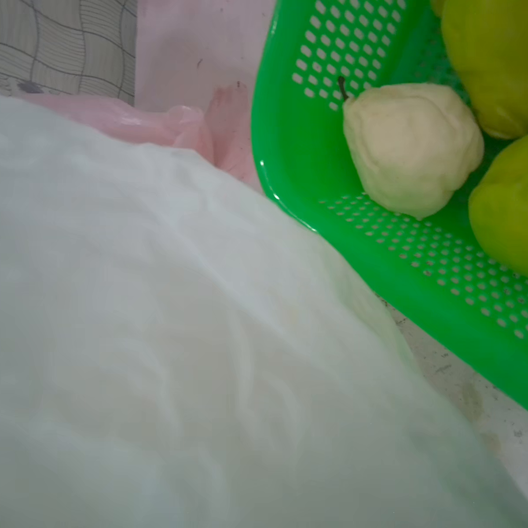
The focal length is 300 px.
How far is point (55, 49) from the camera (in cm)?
43.0
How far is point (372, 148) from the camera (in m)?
0.169
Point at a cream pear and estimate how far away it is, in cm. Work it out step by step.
Location: (409, 147)
Endpoints: (393, 85), (441, 208)
Apparent span = √((441 − 393)² + (208 − 85)²) = 132 px
Physical span ≈ 7.2 cm
Depth = focal length × physical span / apparent span = 300 × 7.2 / 132 = 16.4 cm
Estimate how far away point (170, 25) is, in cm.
39.7
